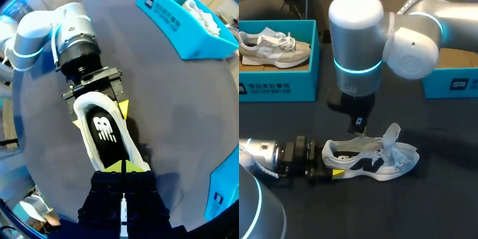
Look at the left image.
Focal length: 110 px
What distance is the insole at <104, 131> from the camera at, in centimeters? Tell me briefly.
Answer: From the viewpoint of this photo, the insole at <104, 131> is 20.8cm away.
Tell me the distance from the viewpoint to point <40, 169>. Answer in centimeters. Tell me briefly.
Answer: In camera coordinates, point <40, 169> has a depth of 25.0cm.
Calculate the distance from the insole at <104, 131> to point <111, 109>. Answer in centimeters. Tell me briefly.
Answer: distance from the insole at <104, 131> to point <111, 109> is roughly 6.9cm
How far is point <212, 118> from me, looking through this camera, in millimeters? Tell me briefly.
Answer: The distance from the camera to point <212, 118> is 239mm.
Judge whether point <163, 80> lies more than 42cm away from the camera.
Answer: No.
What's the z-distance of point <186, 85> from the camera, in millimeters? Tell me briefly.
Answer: The depth of point <186, 85> is 243mm.
